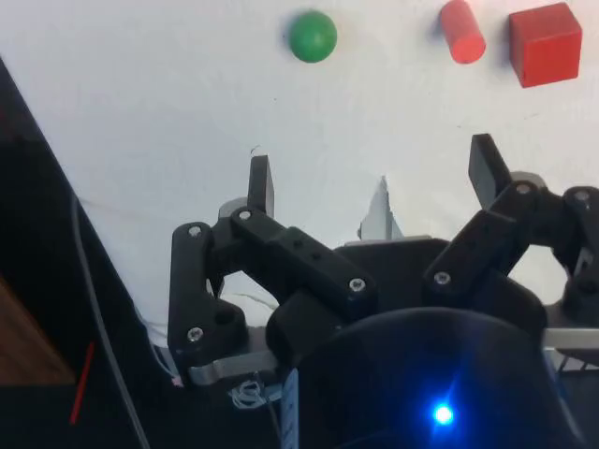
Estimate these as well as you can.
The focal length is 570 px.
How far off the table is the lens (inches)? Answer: Approximately 19.5 inches
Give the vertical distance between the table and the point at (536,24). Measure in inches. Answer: Approximately 1.0 inches
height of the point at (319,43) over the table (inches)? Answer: Approximately 1.6 inches
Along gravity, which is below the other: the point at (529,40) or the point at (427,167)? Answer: The point at (427,167)
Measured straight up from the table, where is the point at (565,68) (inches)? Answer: Approximately 1.9 inches
